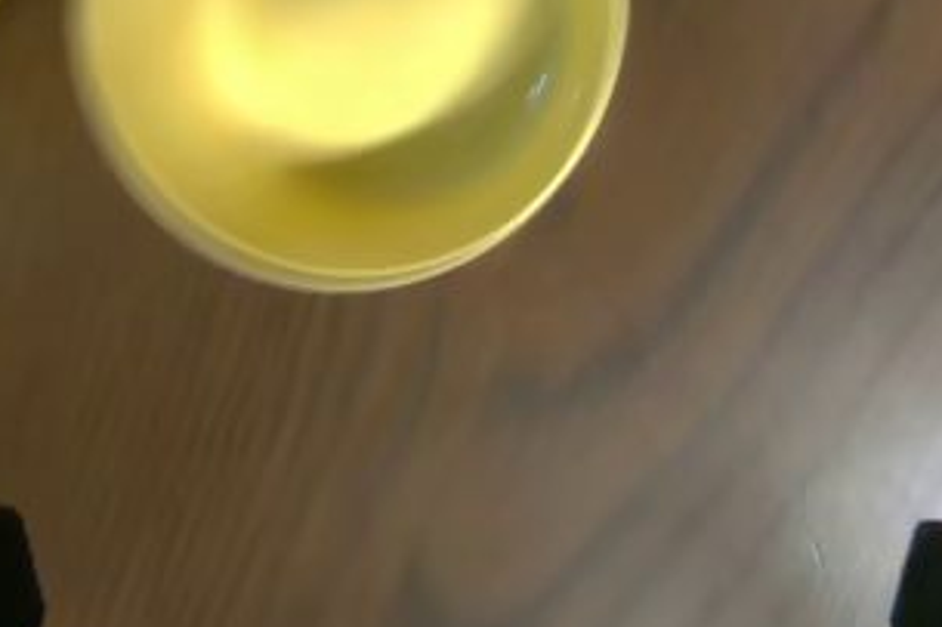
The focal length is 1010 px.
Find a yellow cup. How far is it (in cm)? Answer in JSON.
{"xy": [347, 7], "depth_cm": 25.8}
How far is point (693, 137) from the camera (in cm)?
25.3
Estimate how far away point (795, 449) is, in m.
0.260
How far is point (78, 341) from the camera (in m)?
0.282
